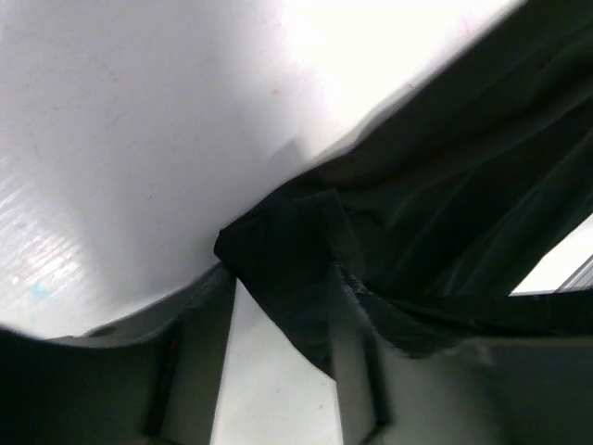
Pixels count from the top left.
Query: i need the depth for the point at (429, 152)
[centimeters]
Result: The point at (429, 152) sits about 17.2 cm away.
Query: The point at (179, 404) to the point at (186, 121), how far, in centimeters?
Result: About 8.2 cm, straight-line.
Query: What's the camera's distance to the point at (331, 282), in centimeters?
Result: Around 14.5 cm.
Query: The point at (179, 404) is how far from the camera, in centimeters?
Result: It's 8.3 cm away.
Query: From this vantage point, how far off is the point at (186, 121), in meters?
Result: Roughly 0.117 m.
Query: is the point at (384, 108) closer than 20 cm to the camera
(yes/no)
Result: Yes.
